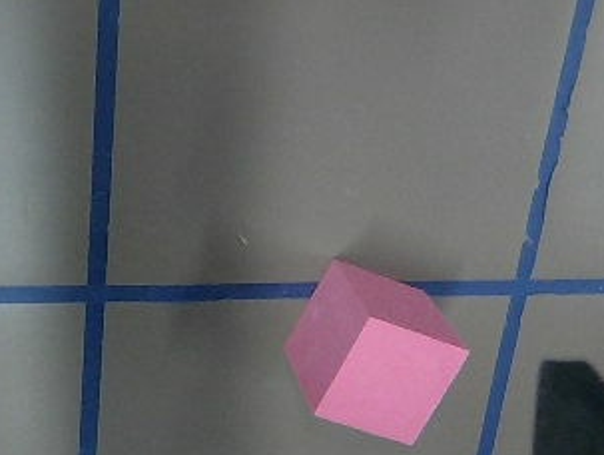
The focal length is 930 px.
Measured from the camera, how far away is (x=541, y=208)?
1.735 feet

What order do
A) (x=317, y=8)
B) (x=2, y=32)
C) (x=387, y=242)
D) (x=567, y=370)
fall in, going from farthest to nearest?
1. (x=387, y=242)
2. (x=317, y=8)
3. (x=2, y=32)
4. (x=567, y=370)

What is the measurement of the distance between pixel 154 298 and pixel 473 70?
7.94 inches

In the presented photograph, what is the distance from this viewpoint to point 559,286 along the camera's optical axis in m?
0.55

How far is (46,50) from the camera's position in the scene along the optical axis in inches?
16.54

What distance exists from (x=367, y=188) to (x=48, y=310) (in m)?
0.18

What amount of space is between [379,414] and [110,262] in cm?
15.5

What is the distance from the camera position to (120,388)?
509 millimetres

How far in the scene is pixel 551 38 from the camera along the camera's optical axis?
19.17 inches

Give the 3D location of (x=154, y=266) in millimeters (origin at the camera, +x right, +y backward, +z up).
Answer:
(-77, -483, -20)

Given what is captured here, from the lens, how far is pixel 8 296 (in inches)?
18.42

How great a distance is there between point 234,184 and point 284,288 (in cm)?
6.8

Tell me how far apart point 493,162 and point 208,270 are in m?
0.16

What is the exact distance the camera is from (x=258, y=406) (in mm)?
537

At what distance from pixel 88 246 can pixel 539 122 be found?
24.4cm

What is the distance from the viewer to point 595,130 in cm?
51.7

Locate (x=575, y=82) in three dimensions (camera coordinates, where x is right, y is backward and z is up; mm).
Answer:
(141, -501, 76)

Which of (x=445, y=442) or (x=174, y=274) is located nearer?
(x=174, y=274)

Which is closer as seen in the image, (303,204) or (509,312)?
(303,204)

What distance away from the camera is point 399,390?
1.570 feet

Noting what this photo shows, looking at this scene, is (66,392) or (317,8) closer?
(317,8)

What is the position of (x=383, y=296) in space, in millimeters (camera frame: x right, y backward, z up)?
(41, -493, -35)

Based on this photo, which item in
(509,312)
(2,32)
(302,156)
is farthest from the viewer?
(509,312)
